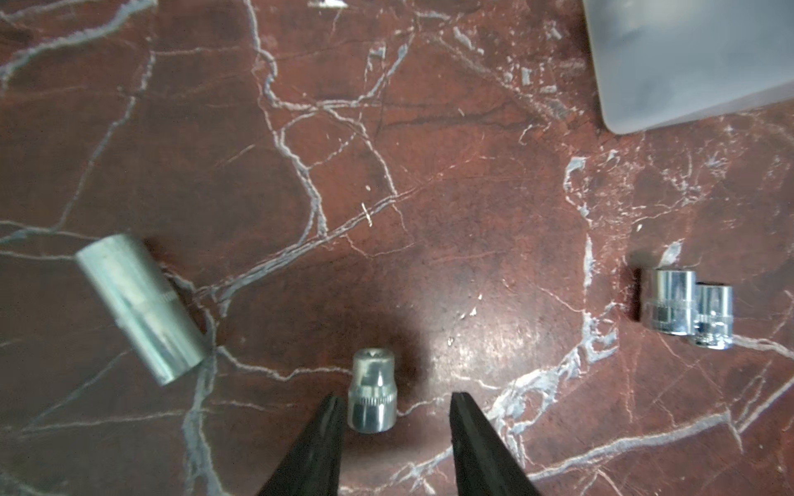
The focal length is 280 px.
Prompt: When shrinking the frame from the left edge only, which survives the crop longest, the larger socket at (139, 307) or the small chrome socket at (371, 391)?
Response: The small chrome socket

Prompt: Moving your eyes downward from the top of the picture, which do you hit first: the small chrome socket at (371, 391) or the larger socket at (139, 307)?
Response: The larger socket

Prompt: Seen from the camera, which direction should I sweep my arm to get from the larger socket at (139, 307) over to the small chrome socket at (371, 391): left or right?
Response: Right

